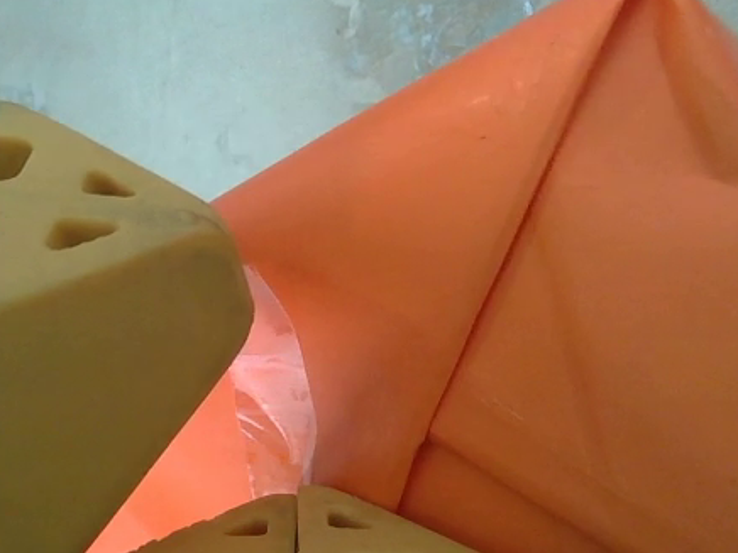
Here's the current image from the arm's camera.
camera to the spot at pixel (x=603, y=97) distance pls
[centimeters] Roughly is fine. Answer: 6 centimetres, roughly.
Estimate depth: the paper at (x=574, y=303). [centimeters] Roughly is fine. Answer: Around 6 centimetres.
What's the length of the vector from the paper at (x=574, y=303) to the spot at pixel (x=532, y=207) in centimeters? Roughly is fine. Answer: Close to 1 centimetre.
Which sits closer to the camera, the spot at pixel (x=532, y=207) or the spot at pixel (x=269, y=139), in this frame? Answer: The spot at pixel (x=532, y=207), it seems.
distance camera the spot at pixel (x=297, y=131)
[centimeters] Roughly is fine. Answer: It's roughly 28 centimetres from the lens.
Determine whether the spot at pixel (x=650, y=435) is located at a distance greater than 2.5 centimetres from the camera. Yes or no? Answer: yes
